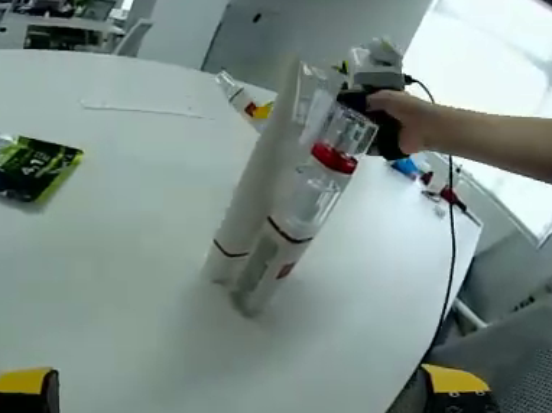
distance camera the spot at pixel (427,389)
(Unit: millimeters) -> 83 mm
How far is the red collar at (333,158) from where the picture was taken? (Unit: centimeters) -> 23.6 cm
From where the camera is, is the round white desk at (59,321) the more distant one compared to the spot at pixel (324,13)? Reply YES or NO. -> NO
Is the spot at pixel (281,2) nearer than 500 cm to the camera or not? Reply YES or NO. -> YES
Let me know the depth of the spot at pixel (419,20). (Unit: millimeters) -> 2096 mm
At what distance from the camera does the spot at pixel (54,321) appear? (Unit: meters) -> 0.148 m
